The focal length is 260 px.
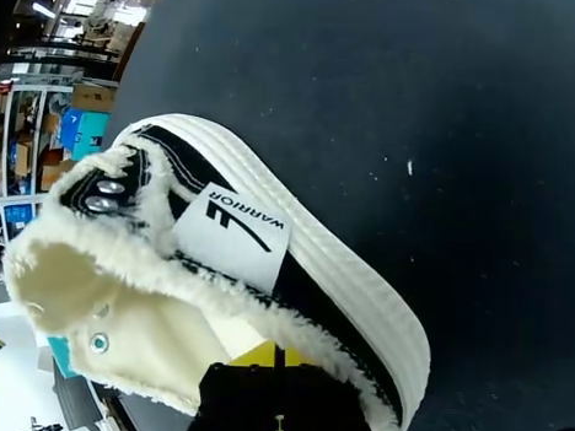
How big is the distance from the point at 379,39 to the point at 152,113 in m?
0.234

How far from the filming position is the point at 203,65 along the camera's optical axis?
0.181m

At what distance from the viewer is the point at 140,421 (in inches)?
15.30

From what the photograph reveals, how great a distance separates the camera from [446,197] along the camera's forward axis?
87mm

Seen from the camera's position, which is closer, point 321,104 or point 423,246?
point 423,246

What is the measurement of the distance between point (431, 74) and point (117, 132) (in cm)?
41.0

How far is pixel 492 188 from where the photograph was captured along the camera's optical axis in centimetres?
7.5

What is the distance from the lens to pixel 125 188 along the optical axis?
83 mm

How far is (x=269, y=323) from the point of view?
0.060 meters

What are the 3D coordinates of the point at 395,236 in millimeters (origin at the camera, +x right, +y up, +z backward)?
(44, -8, -100)

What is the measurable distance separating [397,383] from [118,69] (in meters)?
2.015

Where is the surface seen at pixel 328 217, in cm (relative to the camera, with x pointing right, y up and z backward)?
(1.9, -0.1, -11.8)

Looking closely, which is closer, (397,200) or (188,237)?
(188,237)

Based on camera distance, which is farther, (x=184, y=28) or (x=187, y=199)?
(x=184, y=28)

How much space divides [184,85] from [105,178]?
15.4 centimetres

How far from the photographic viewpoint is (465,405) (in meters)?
0.072

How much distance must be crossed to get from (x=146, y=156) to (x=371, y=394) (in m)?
0.137

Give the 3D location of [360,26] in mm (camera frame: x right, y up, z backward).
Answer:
(38, 99, -103)

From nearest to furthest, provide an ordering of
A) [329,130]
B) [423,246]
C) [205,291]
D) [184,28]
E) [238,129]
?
[205,291] → [423,246] → [329,130] → [238,129] → [184,28]

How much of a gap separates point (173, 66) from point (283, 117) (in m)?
0.171

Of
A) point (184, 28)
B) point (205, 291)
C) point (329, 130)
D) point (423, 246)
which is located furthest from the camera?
point (184, 28)

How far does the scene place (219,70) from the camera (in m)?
0.168

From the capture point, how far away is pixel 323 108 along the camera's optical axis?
11.8 cm
